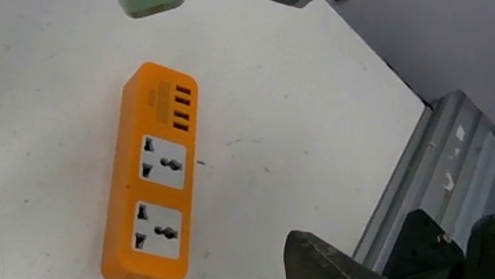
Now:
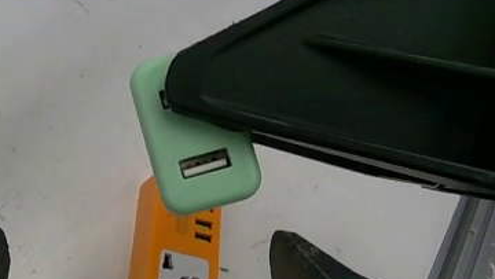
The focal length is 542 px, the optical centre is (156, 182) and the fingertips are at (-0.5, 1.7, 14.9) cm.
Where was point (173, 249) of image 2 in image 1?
[154, 135]
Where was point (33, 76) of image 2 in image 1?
out of view
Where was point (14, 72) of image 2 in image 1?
out of view
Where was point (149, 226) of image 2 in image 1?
[132, 115]
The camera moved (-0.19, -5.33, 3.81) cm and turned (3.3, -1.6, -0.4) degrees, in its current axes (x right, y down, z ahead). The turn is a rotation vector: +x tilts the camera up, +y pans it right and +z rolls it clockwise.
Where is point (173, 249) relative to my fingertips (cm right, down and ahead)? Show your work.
Match in image 1: (154, 135)
Lens distortion: small
Without the rotation = (154, 135) rotated by (-3.3, 1.6, 0.4) degrees = (169, 166)
Disparity in y = 166 - 249 = -83 px
Pixels from centre = 166 - 182 = -16 px
Depth = (focal length × move down - pixels from centre × move ahead) / disparity = (542 × (-5.33) - (-16) × 3.81) / (-83) = (-2888.86 - (-60.96)) / (-83) = -2827.9 / (-83) = 34.1 cm
Right of the camera = (x - centre x) × depth / focal length = (173 - 156) × 34.1 / 542 = 1.1 cm
Down from the camera = (y - centre y) × depth / focal length = (249 - 182) × 34.1 / 542 = 4.2 cm
From the fingertips = (right, down, depth) - fingertips = (1.1, 4.2, 34.1) - (-0.5, 1.7, 14.9) = (1.6, 2.5, 19.2) cm
Would the fingertips close on that exact spot? no
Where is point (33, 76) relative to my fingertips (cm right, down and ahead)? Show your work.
Match in image 1: out of view, so can't triangulate
Depth ≈ 38.0 cm
Right of the camera = (x - centre x) × depth / focal length = (33 - 156) × 38.0 / 542 = -8.6 cm
Down from the camera = (y - centre y) × depth / focal length = (76 - 182) × 38.0 / 542 = -7.4 cm
From the fingertips = (right, down, depth) - fingertips = (-8.6, -7.4, 38.0) - (-0.5, 1.7, 14.9) = (-8.1, -9.1, 23.1) cm
Would the fingertips close on that exact spot? no
